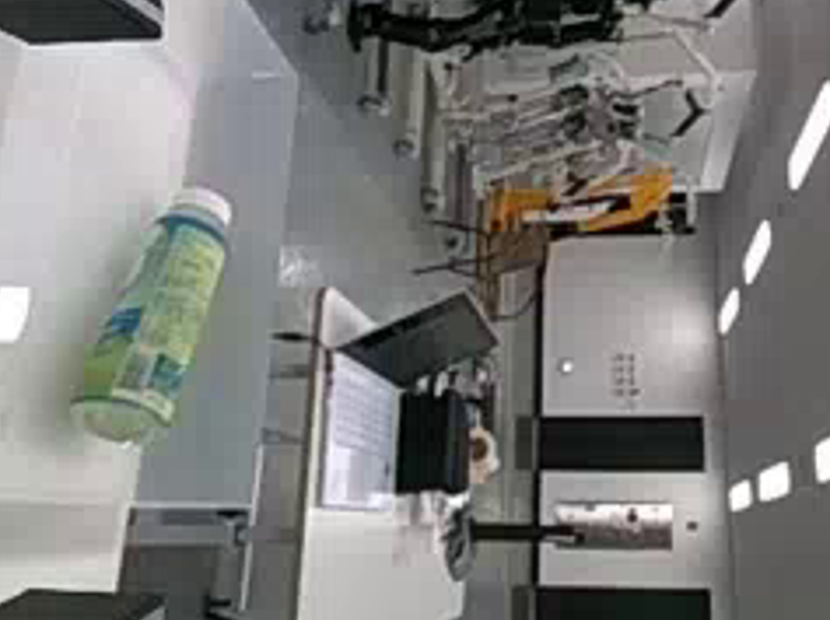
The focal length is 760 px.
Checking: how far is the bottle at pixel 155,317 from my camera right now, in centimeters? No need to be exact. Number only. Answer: 45
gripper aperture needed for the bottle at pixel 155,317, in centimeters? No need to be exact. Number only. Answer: 5
